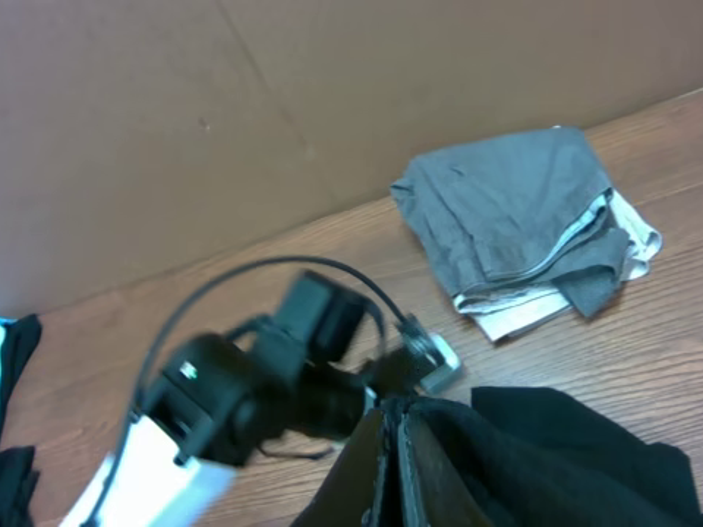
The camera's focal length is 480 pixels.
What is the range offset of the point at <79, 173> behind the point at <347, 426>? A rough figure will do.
approx. 29 centimeters
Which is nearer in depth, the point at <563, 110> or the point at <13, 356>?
the point at <563, 110>
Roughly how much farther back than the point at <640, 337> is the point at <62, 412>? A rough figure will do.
approx. 26 centimeters
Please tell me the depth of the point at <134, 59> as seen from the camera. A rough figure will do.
approx. 56 centimeters
